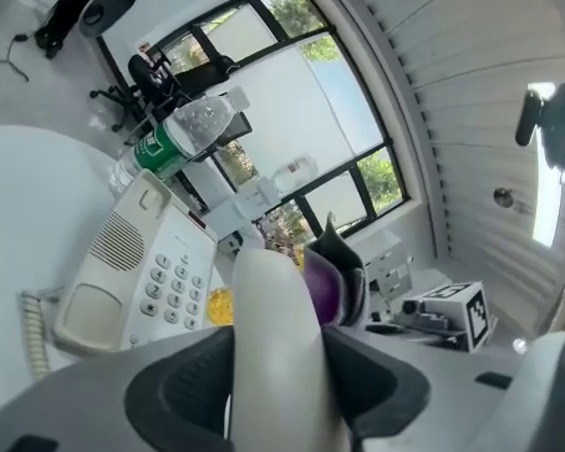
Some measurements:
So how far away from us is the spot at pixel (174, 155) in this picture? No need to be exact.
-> 0.2 m
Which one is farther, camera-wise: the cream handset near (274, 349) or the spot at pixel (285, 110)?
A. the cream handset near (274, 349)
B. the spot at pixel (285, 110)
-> B
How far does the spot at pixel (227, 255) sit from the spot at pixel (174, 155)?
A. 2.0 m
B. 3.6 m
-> A
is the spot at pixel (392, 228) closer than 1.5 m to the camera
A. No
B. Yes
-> A
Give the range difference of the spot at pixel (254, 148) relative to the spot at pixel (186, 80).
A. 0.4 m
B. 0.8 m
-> B
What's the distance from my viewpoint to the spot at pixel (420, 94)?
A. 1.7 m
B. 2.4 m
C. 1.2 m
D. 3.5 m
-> A
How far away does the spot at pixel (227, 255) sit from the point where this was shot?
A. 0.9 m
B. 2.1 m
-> B
